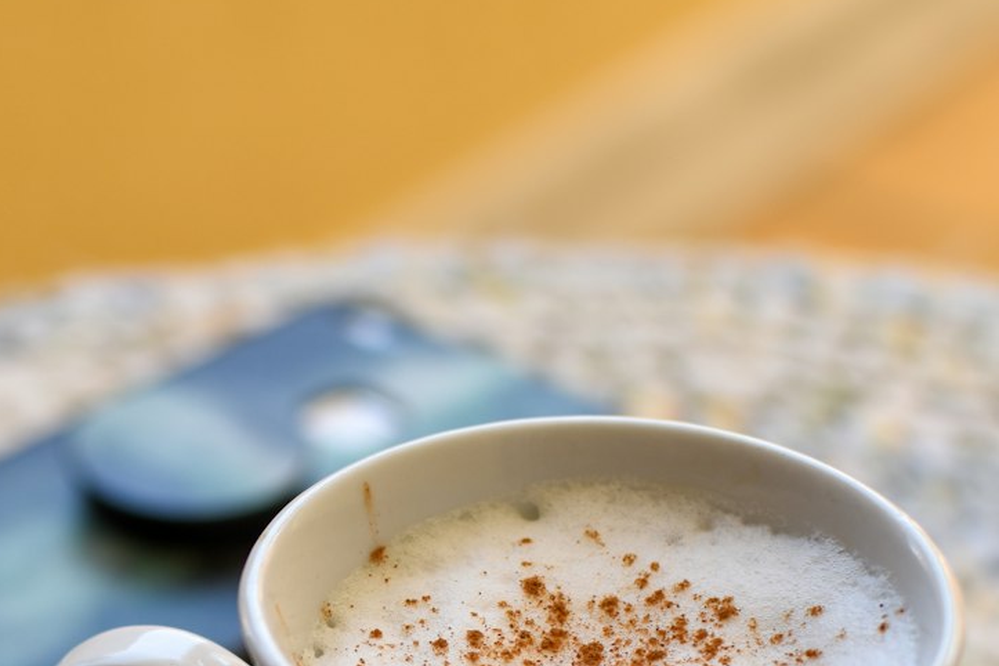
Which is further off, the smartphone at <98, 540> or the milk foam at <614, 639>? The smartphone
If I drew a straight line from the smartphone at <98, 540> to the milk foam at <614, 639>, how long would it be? About 20.7 centimeters
